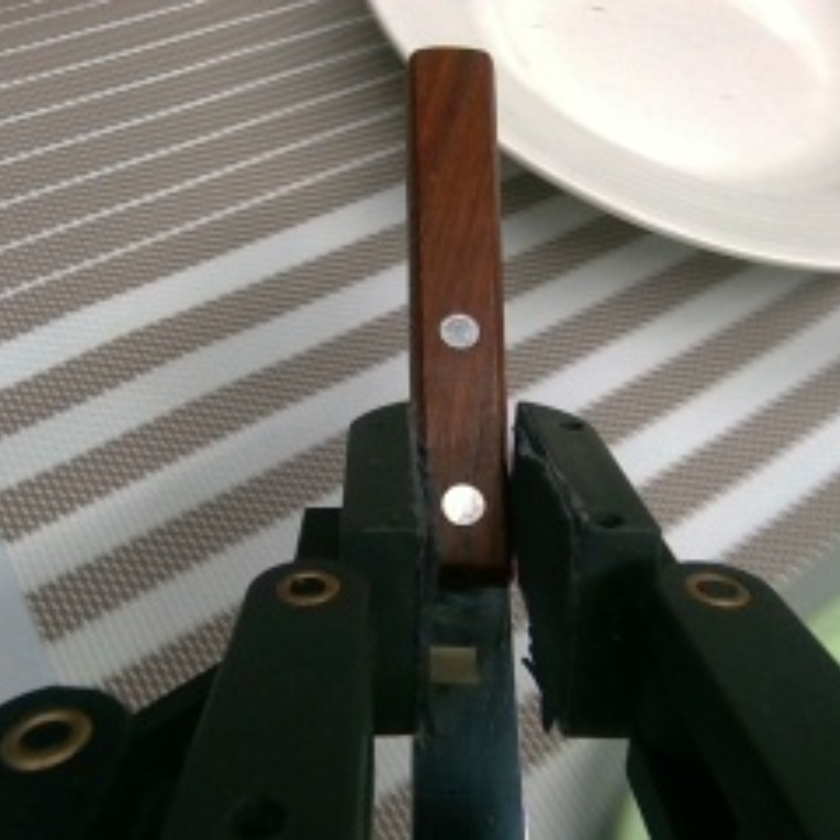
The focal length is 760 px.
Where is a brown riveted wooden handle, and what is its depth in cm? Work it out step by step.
Pixel: (456, 390)
Opposite edges: (409, 317), (500, 315)
Apparent size = √((500 - 409)² + (317 - 315)²) = 91 px
Real size ≈ 1.2 cm
Distance = focal length × real size / apparent size = 760 × 1.2 / 91 = 10.0 cm
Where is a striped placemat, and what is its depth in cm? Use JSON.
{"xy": [124, 162], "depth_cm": 19.7}
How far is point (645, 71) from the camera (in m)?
0.228
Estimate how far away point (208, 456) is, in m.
0.166
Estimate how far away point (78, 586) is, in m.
0.151
